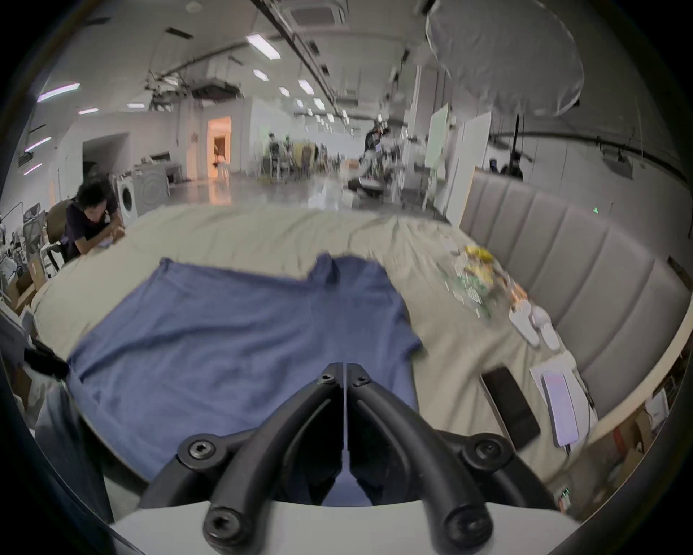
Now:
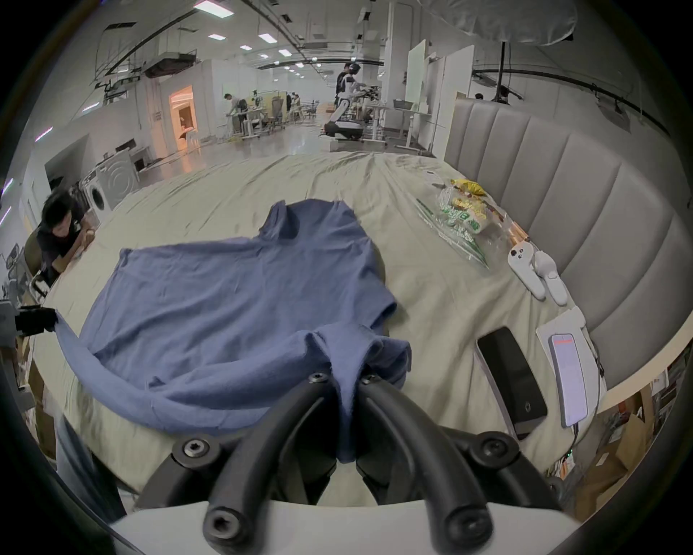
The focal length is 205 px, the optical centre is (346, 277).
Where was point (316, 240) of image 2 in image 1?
[356, 290]
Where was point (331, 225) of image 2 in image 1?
[368, 280]
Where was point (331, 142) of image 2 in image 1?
[353, 198]
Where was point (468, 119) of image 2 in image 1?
[483, 192]
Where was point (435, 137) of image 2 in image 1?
[449, 201]
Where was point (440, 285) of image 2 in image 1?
[452, 334]
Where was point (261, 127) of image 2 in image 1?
[288, 173]
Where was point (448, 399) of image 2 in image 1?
[459, 417]
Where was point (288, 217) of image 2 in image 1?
[332, 268]
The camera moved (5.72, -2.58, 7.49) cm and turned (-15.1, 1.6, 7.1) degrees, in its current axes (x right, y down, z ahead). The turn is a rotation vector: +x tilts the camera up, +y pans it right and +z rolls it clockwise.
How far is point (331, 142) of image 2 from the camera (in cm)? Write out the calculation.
Match in image 1: (353, 198)
Lens distortion: too large to triangulate
Depth: about 257.0 cm
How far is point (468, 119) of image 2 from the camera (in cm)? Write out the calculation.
Match in image 1: (483, 192)
Lens distortion: too large to triangulate
Depth: about 57.3 cm
